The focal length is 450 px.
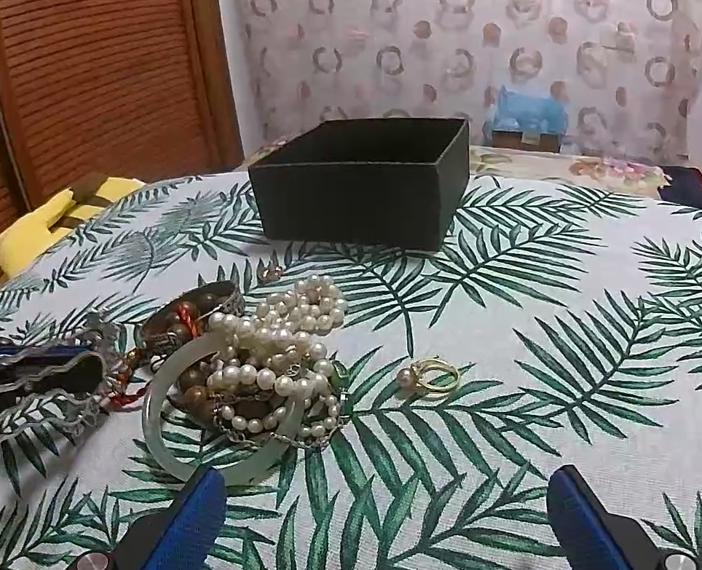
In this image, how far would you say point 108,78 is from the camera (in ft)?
3.186

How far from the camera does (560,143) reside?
1760 mm

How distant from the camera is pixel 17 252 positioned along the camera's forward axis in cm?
57.0

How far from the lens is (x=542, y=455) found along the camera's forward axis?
14.4 cm

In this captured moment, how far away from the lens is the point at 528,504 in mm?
128

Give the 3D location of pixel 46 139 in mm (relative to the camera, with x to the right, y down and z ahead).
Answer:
(-703, -364, 827)

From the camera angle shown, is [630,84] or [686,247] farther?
[630,84]

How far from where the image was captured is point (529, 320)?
0.209 metres

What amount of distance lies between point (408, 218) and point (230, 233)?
0.151 meters

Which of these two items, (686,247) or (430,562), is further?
(686,247)

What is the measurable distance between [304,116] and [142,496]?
7.748 feet

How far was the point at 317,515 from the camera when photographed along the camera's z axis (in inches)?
5.36

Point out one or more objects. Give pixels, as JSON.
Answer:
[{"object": "gold ring", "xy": [435, 375]}]

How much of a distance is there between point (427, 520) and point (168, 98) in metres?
1.385

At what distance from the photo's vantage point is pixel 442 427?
0.533ft

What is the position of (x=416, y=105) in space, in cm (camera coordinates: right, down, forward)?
(30.5, -89.3, 207.4)

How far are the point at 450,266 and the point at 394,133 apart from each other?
0.161 meters
